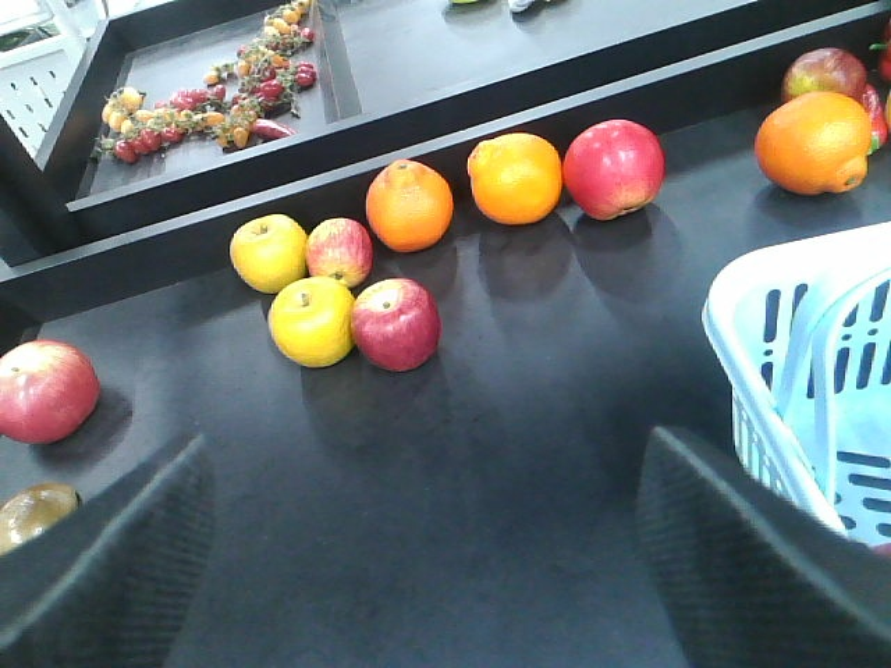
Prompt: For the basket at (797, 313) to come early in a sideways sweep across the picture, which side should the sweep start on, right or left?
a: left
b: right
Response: b

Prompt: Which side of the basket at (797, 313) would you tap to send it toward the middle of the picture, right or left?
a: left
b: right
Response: b

